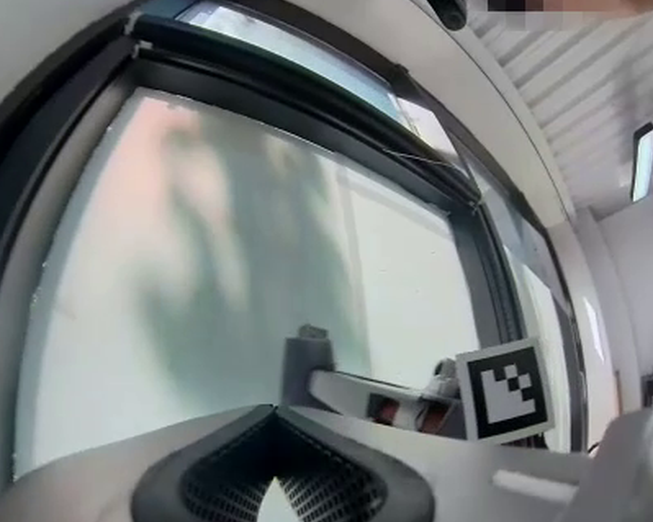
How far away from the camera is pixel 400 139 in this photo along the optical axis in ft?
1.624

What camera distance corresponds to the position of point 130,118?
0.271m

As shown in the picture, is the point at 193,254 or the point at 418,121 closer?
the point at 193,254

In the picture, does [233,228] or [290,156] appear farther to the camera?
[290,156]

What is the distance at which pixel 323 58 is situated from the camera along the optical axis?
869 millimetres

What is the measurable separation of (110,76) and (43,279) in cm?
25.6

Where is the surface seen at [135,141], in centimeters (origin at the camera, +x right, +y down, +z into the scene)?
(-25.5, -17.7, 26.3)

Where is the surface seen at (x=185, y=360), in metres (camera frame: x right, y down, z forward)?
(-0.138, 0.100, 0.207)

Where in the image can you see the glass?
(215, 277)

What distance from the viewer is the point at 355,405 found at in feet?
0.616

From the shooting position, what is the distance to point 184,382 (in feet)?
0.649

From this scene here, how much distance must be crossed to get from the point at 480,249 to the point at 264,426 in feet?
2.295

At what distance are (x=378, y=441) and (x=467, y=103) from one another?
68.68 inches

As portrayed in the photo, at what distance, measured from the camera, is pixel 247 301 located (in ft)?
0.898

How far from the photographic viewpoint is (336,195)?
1.480ft

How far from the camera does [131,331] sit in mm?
186

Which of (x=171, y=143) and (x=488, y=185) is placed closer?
(x=171, y=143)

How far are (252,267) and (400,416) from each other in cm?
22.5
